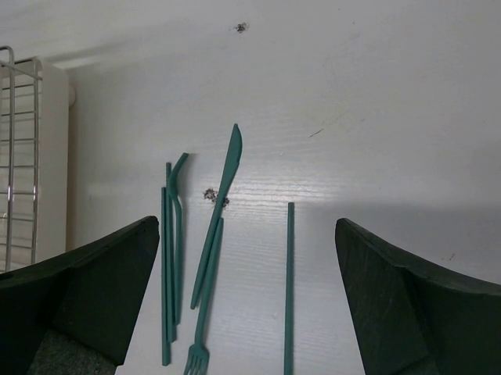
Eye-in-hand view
Prompt: Checking alignment with the slim teal utensil near (233, 154): does the arm go left or right?
Response: Left

Prompt: How far is the slim teal utensil near (233, 154) from me, looking through this camera?
Response: 29.7 centimetres

